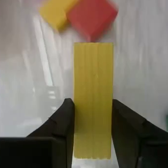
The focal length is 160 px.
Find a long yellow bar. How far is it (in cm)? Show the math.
Position in the image: (93, 79)
Edges: (93, 158), (93, 42)
Apparent size = 158 - 42 = 116 px
Physical size: about 6.8 cm
Distance from the camera = focal length * physical size / apparent size = 160 * 6.8 / 116 = 9.4 cm
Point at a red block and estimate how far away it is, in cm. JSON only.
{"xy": [92, 13], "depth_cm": 12.0}
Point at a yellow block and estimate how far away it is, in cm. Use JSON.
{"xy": [59, 9], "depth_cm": 13.5}
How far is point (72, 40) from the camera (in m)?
0.152
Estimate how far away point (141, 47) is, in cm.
14.7
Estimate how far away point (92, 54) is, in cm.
9.4
